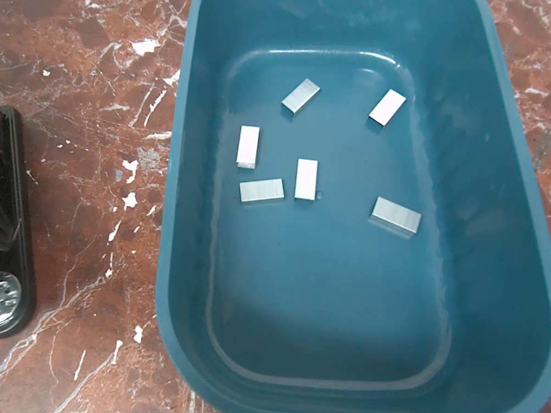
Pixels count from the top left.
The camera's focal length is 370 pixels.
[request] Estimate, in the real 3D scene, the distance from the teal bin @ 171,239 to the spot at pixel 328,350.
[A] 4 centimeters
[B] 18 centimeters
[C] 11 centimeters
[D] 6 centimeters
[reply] [C]
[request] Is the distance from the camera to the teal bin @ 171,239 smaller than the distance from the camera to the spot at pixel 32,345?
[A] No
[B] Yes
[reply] [B]
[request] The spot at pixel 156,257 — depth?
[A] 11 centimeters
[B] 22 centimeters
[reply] [B]
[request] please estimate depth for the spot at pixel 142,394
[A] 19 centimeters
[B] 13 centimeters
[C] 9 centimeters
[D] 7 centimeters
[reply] [A]
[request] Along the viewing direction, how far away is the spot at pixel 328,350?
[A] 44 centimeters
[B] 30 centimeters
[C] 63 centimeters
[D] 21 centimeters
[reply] [D]
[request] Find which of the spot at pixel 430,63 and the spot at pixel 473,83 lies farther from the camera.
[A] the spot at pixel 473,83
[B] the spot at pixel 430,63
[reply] [B]
